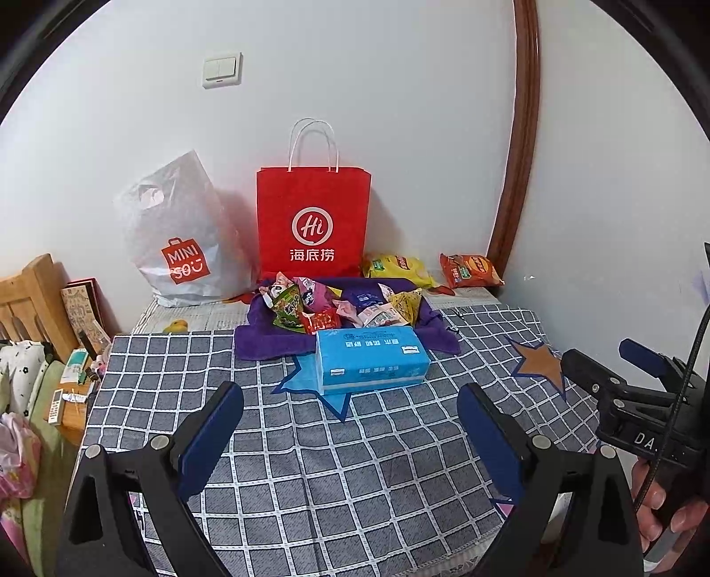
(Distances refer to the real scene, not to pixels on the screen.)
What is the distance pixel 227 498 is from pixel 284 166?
62.2 cm

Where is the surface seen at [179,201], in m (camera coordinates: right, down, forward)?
(-0.301, -0.188, 0.386)

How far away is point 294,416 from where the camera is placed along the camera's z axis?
0.336 metres

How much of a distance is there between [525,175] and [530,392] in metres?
0.608

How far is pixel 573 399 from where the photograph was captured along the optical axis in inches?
14.19

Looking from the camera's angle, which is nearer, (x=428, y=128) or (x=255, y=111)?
(x=255, y=111)

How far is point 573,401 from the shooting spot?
0.358 meters

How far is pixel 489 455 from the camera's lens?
7.4 cm

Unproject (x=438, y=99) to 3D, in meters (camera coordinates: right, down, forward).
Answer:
(0.220, -0.521, 0.506)

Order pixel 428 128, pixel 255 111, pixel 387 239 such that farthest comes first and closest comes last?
pixel 387 239 → pixel 428 128 → pixel 255 111

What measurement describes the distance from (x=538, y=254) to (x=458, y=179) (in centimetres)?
31.0

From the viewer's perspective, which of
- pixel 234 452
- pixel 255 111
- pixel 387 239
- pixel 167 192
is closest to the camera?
pixel 234 452

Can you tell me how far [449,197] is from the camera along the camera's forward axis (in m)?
0.674

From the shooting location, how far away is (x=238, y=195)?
560mm

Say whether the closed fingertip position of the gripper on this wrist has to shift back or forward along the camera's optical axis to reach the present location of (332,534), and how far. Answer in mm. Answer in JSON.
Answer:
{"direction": "forward", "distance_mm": 79}

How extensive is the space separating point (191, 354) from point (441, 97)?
789mm

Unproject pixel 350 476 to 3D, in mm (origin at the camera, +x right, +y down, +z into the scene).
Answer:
(1, 189, 267)

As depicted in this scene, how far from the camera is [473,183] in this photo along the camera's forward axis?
2.166ft

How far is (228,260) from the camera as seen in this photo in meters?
0.513

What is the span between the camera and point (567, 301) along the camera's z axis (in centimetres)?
53.4

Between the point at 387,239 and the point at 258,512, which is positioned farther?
the point at 387,239

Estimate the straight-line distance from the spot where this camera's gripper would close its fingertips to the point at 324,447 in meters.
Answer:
0.219

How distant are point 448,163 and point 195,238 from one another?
63.3cm

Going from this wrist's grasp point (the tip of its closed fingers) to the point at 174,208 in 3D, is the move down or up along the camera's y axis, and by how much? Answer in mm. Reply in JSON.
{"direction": "up", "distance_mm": 212}

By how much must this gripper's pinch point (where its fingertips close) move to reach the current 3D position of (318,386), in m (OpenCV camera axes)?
(-0.045, 0.078, 0.254)

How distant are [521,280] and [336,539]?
2.620 feet

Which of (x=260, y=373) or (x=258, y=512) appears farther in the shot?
(x=260, y=373)
